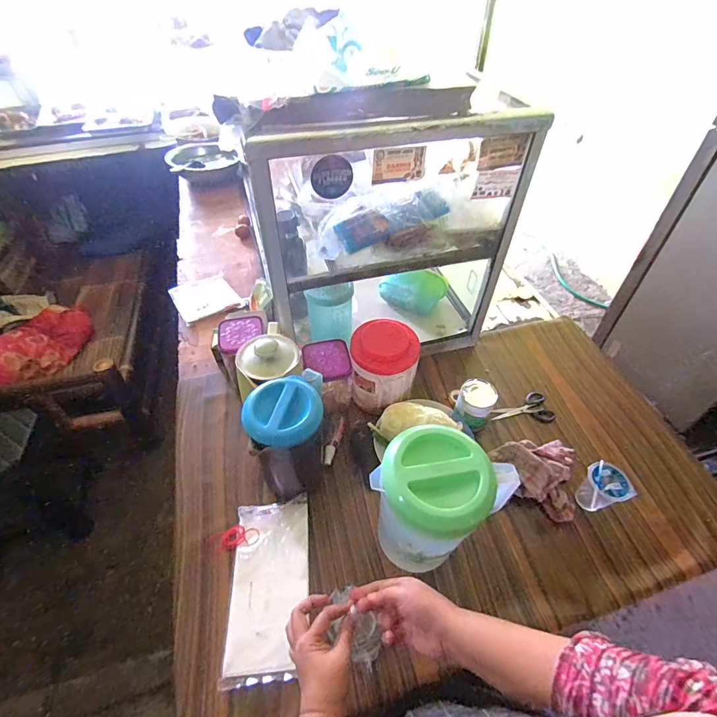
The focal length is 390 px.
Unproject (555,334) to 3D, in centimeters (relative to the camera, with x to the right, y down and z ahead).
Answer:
(53.5, -6.5, 106.3)

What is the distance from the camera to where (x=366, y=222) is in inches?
29.14

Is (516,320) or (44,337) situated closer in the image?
(516,320)

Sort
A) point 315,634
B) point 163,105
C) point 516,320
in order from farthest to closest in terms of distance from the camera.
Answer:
point 163,105 > point 516,320 > point 315,634

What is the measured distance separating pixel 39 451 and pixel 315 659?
1.47 meters

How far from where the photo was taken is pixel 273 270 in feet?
2.31

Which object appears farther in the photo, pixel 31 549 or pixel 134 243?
pixel 134 243

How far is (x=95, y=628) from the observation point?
1.41 m

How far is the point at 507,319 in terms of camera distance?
111.4 centimetres

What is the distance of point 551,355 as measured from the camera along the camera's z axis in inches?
39.87

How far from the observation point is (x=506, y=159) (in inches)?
26.14

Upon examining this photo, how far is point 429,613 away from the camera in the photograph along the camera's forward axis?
44.4cm

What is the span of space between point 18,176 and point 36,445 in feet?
4.85

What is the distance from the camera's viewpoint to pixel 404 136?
57.9cm

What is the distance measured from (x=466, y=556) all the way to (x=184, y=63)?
2.78 metres

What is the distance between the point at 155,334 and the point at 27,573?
3.153ft

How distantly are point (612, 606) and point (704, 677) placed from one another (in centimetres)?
39.0

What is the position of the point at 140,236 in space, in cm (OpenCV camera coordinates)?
(-122.9, -69.0, 221.6)

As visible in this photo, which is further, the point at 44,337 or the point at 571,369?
the point at 44,337

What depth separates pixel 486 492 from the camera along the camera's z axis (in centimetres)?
52.4

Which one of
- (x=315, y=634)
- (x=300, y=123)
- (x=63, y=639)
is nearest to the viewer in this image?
(x=315, y=634)

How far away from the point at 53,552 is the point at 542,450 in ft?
5.49

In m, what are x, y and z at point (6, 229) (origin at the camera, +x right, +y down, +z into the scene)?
(-1.734, -0.637, 1.932)
